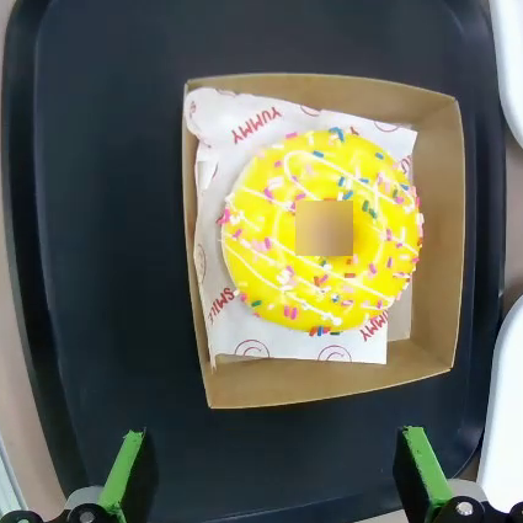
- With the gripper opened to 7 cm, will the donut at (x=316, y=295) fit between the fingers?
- no
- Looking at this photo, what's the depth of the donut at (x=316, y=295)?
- 19.2 cm
